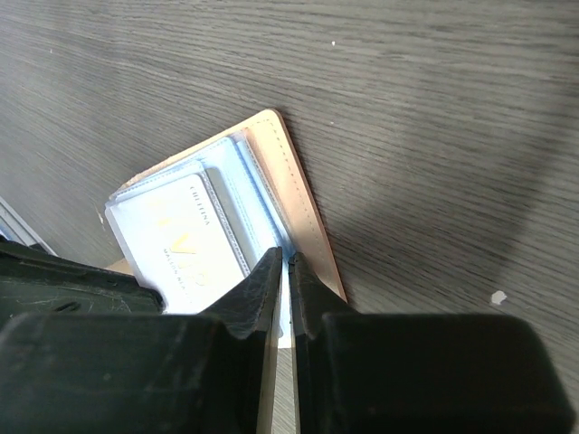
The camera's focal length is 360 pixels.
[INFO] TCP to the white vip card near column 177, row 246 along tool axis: 0.011 metres
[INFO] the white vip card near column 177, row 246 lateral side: Left
